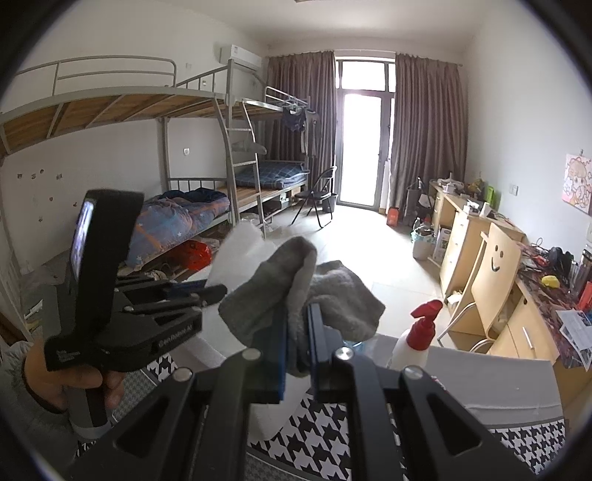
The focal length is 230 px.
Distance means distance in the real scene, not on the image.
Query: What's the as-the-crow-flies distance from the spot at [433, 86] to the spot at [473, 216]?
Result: 259 cm
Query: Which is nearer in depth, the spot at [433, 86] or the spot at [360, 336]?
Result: the spot at [360, 336]
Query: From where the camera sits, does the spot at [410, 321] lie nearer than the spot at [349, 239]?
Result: yes
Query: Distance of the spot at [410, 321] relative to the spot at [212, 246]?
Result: 178 cm
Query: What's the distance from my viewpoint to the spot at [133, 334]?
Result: 10 cm
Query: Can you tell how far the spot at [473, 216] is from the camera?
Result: 120 cm
